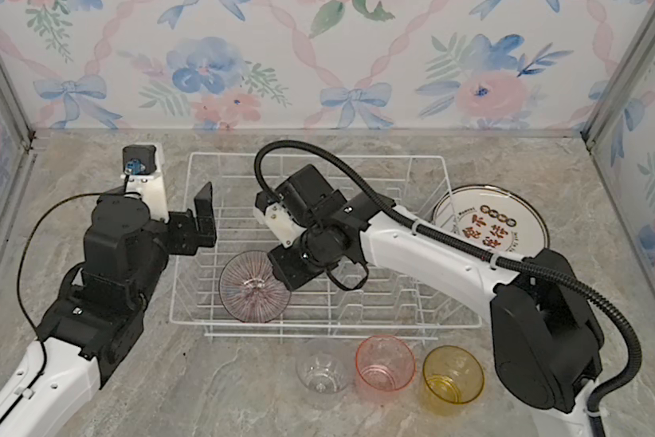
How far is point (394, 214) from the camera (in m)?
0.664
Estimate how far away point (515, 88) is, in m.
1.179
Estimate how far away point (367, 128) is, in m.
1.261
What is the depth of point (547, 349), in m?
0.538
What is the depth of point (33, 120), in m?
1.241
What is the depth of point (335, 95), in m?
1.199
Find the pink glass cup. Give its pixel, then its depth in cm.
(383, 371), 90.6 cm
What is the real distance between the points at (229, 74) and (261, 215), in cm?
39.2
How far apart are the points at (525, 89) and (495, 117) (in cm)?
8.8
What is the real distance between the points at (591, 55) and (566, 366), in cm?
77.8
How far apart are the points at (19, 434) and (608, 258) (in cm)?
97.0
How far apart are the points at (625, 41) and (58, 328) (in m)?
1.083
